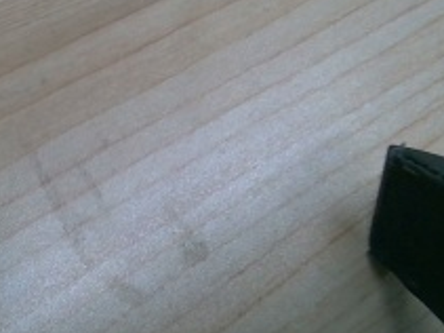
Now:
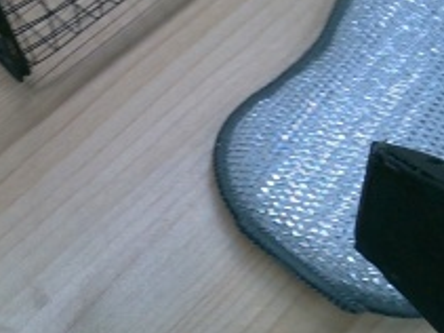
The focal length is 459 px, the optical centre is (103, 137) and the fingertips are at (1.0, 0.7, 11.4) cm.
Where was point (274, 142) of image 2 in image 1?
out of view
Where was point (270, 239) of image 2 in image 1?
out of view
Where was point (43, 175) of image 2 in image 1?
[208, 55]
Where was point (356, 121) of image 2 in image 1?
out of view
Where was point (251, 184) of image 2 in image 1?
out of view
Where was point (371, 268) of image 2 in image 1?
out of view
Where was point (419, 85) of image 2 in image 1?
out of view
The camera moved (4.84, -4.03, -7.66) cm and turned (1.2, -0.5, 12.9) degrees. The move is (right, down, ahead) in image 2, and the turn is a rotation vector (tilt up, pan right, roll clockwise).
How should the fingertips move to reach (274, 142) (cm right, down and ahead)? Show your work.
In image 1: out of view, so can't triangulate
Estimated depth ≈ 17.2 cm
Right of the camera = (x - centre x) · depth / focal length = (274 - 103) · 17.2 / 459 = 6.4 cm
Down from the camera = (y - centre y) · depth / focal length = (142 - 137) · 17.2 / 459 = 0.2 cm
From the fingertips = (right, down, depth) - fingertips = (6.4, 0.2, 17.2) - (1.0, 0.7, 11.4) = (5.4, -0.5, 5.8) cm
Between the fingers? no
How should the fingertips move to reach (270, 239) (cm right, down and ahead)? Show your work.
In image 1: out of view, so can't triangulate
Estimated depth ≈ 16.0 cm
Right of the camera = (x - centre x) · depth / focal length = (270 - 103) · 16.0 / 459 = 5.8 cm
Down from the camera = (y - centre y) · depth / focal length = (239 - 137) · 16.0 / 459 = 3.6 cm
From the fingertips = (right, down, depth) - fingertips = (5.8, 3.6, 16.0) - (1.0, 0.7, 11.4) = (4.8, 2.9, 4.6) cm
Between the fingers? no
